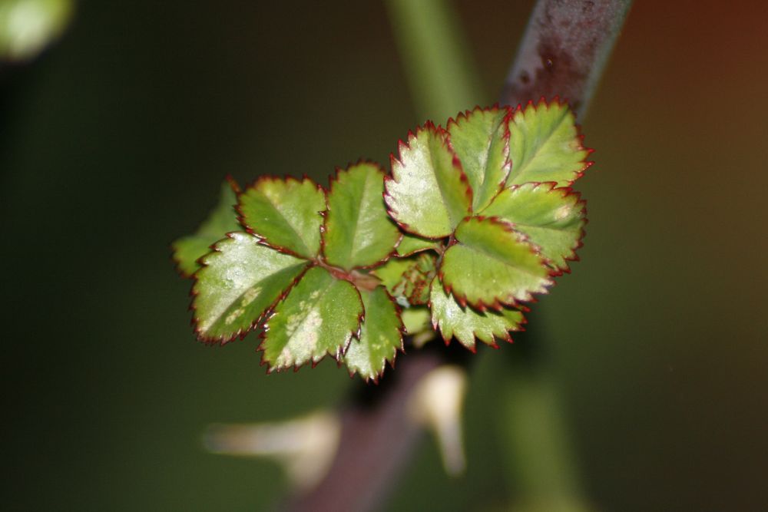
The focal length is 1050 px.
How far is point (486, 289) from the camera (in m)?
0.10
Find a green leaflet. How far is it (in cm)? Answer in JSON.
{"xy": [239, 285], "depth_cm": 10.3}
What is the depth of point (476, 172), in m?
0.10
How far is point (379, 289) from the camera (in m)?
0.10
